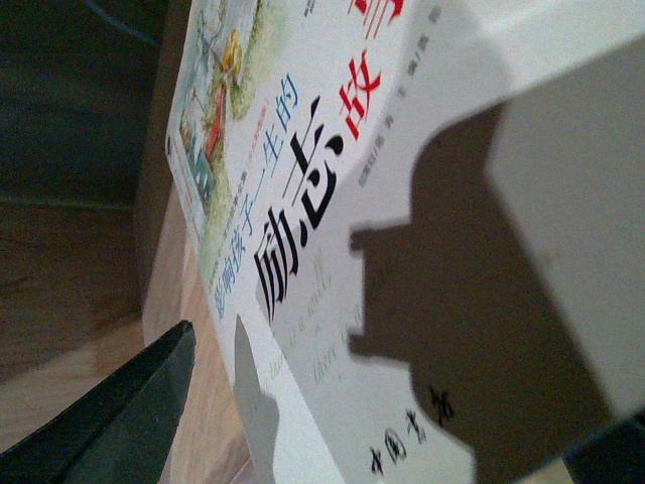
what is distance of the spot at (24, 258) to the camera 352 mm.
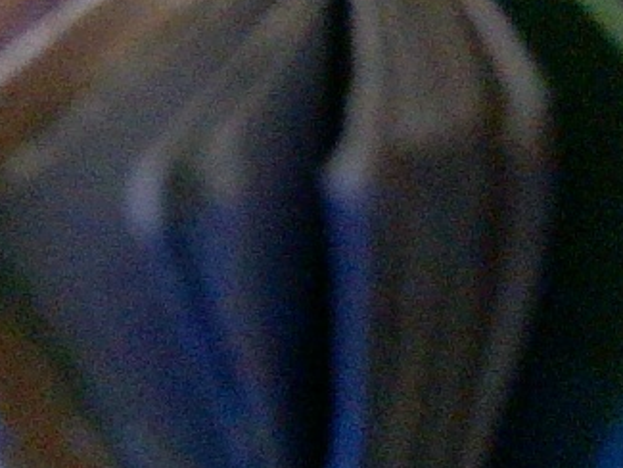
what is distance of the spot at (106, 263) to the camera 57 mm.
